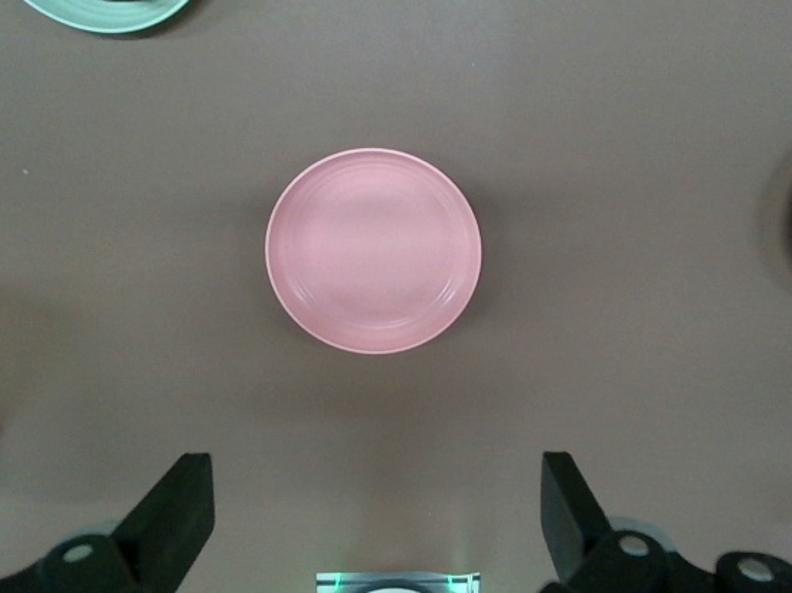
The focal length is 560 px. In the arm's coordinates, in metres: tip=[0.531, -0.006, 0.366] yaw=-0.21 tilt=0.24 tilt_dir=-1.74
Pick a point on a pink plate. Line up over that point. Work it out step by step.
Pink plate: pixel (372, 243)
Going straight down, the gripper lands at: (397, 189)
Offset right in the picture: about -0.026 m
Offset up in the picture: about -0.052 m
Picture right, in the arm's axes = (cos(yaw), sin(yaw)) = (cos(-0.21), sin(-0.21)) = (0.978, -0.208)
Picture up, in the arm's axes = (-sin(yaw), cos(yaw)) = (0.208, 0.978)
Move = offset right * picture right + offset up * picture up = -0.026 * (0.978, -0.208) + (-0.052) * (0.208, 0.978) = (-0.036, -0.045) m
New position = tip + move = (0.531, -0.006) + (-0.036, -0.045) = (0.495, -0.051) m
Distance to move = sqrt((-0.036)^2 + (-0.045)^2) = 0.058 m
Lined up before moving (within 0.02 m)? 0.058 >= 0.02, so no
